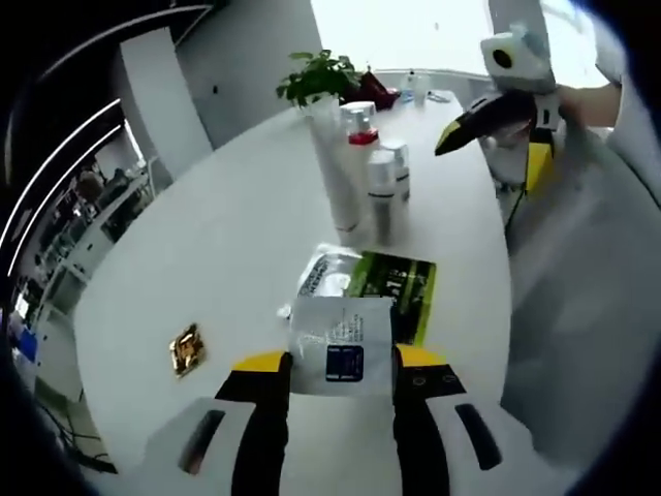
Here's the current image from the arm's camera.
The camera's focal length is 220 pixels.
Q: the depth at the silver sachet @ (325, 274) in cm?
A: 26.8
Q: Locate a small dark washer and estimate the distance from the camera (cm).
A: small dark washer not visible
